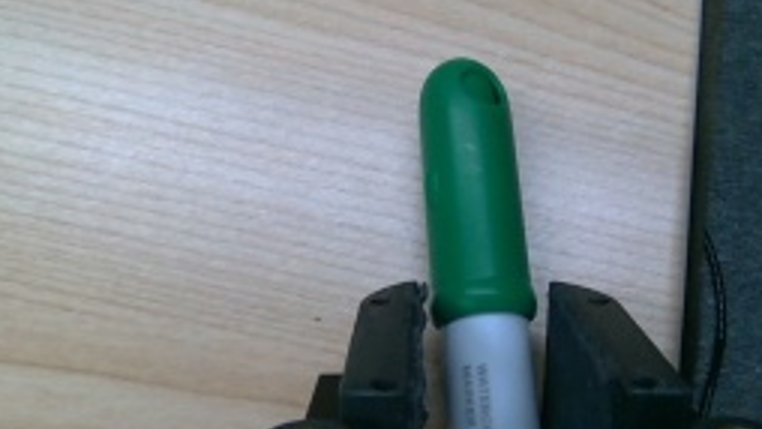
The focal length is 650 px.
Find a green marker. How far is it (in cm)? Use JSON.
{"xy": [475, 214], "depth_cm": 8.9}
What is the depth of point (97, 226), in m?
0.119
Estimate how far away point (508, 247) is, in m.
0.089
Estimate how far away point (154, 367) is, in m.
0.113
